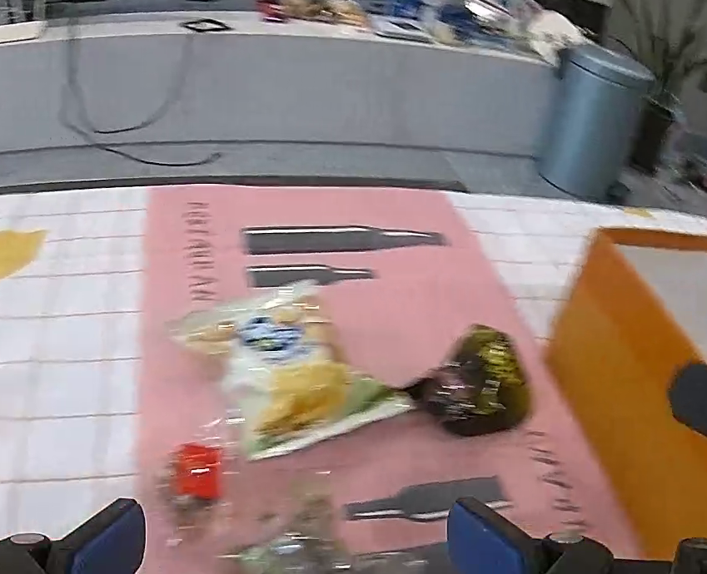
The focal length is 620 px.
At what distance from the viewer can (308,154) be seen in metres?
1.563

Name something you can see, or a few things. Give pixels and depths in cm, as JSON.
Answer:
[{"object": "box", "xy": [609, 372], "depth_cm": 36.2}]

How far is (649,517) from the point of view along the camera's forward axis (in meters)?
0.316

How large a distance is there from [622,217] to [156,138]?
3.952ft

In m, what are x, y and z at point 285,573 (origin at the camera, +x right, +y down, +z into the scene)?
(-0.030, 0.132, 0.263)

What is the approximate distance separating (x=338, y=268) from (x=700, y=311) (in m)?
0.302

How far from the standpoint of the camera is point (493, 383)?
378mm

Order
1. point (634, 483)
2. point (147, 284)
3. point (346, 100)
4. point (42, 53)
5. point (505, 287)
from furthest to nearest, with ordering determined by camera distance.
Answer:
point (346, 100) → point (42, 53) → point (505, 287) → point (147, 284) → point (634, 483)

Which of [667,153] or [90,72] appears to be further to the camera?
[667,153]

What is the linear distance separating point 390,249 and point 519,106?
1.290 m

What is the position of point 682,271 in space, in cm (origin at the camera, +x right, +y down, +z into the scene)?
(24.7, -1.8, 42.0)

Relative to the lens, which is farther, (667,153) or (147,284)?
(667,153)

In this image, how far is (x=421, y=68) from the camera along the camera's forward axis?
1.529m

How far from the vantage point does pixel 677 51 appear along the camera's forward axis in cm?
167.3

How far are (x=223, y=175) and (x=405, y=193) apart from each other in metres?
0.914

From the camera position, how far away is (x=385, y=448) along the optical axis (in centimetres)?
35.5

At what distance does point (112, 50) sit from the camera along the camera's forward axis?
1.335 meters

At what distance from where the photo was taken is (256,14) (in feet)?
5.095
